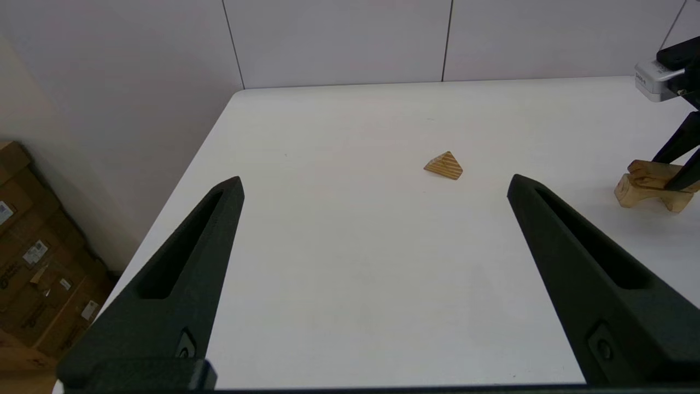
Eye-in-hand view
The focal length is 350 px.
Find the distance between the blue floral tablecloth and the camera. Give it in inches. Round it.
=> Not in view.
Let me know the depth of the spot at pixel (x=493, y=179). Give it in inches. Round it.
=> 18
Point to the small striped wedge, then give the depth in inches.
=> (x=443, y=164), 19 in
